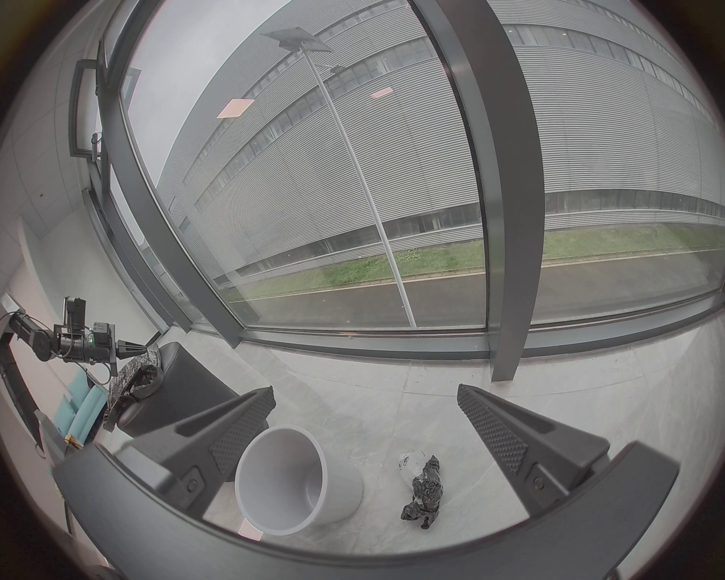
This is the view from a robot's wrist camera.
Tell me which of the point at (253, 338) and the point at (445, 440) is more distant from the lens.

point at (253, 338)

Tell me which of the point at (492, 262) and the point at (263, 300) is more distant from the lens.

point at (263, 300)

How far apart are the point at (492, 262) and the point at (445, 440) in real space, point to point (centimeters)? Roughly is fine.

45

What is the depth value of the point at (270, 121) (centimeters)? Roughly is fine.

38

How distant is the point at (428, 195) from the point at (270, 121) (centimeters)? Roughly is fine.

45

